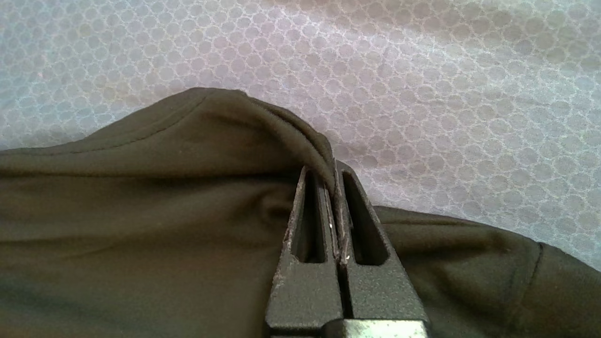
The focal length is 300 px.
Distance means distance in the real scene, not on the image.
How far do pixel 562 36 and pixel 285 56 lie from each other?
11.5 centimetres

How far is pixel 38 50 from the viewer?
0.15 meters

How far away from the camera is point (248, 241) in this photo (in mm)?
135

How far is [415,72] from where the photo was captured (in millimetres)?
131

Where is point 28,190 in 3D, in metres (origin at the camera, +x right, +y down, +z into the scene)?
(-0.129, 0.009, 0.141)

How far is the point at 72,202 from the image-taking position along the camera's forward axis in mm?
139

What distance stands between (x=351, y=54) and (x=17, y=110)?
0.17 metres

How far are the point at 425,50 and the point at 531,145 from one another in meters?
0.06

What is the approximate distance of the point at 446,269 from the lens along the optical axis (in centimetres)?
11.3

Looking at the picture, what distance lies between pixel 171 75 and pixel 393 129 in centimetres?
10.6

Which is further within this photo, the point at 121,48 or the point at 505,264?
the point at 121,48

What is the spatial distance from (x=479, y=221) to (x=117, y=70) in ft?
0.59

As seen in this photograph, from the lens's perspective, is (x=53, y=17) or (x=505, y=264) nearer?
(x=505, y=264)

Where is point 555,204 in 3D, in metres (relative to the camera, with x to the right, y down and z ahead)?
(0.098, 0.013, 0.117)

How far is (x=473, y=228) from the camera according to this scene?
111mm

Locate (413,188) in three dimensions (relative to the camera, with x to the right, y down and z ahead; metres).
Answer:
(0.046, 0.007, 0.126)

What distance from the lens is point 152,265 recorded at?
0.14 m

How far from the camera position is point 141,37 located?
0.15m

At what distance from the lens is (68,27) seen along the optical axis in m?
0.15
